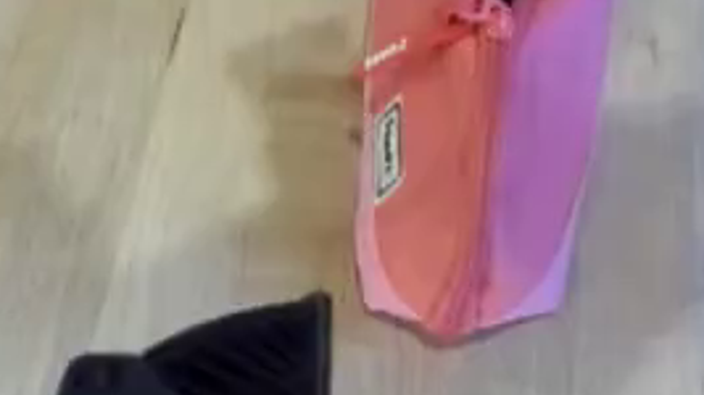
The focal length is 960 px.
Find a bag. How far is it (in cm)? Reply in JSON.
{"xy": [457, 138], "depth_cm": 30.6}
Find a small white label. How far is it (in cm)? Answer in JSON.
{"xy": [386, 127], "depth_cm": 34.6}
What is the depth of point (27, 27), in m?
0.43
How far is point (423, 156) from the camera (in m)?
0.32
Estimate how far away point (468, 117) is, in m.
0.30
